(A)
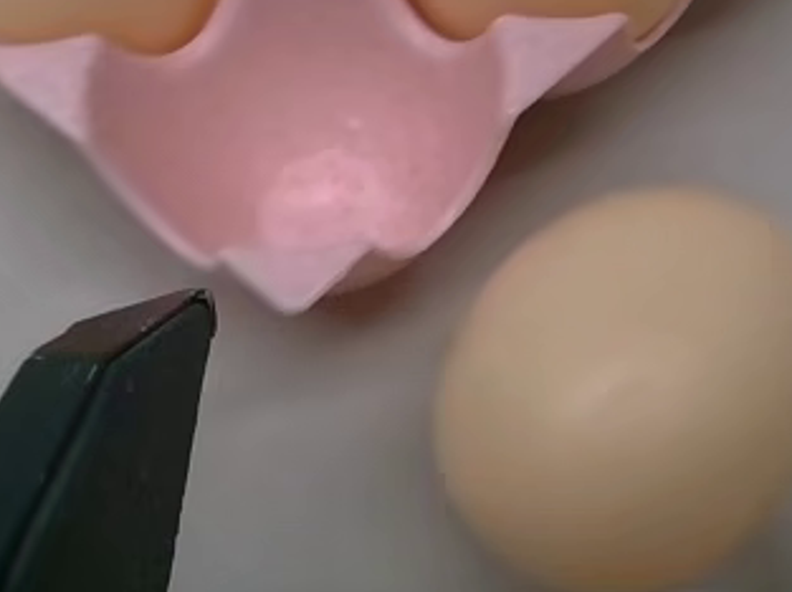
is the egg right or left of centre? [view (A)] Right.
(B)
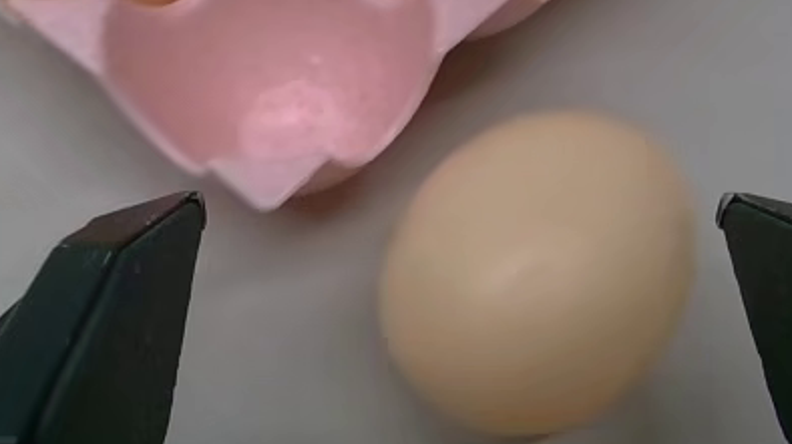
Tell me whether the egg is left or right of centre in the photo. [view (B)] Right.
